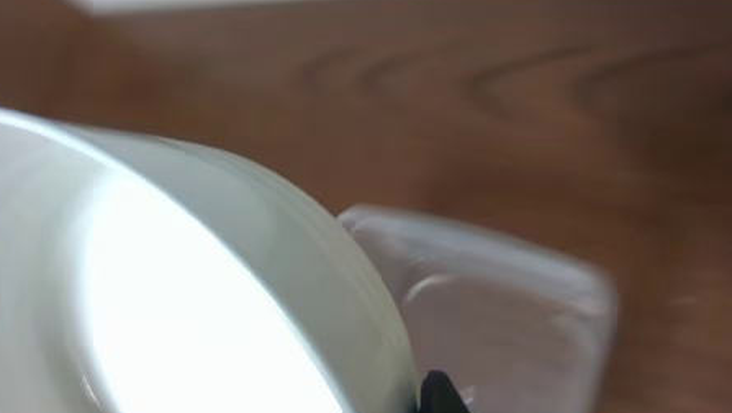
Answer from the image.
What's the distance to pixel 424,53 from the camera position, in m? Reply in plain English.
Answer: Relative to the camera, pixel 424,53 sits at a depth of 0.489 metres.
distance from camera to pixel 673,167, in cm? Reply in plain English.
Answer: In this image, the depth of pixel 673,167 is roughly 34.4 centimetres.
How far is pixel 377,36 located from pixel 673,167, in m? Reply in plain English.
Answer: The straight-line distance between pixel 377,36 and pixel 673,167 is 0.302 metres.
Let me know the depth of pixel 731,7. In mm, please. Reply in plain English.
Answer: From the lens, pixel 731,7 is about 355 millimetres away.
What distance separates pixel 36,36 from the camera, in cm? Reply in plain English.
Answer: The distance between the lens and pixel 36,36 is 84.5 centimetres.
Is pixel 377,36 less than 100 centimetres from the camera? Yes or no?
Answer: yes
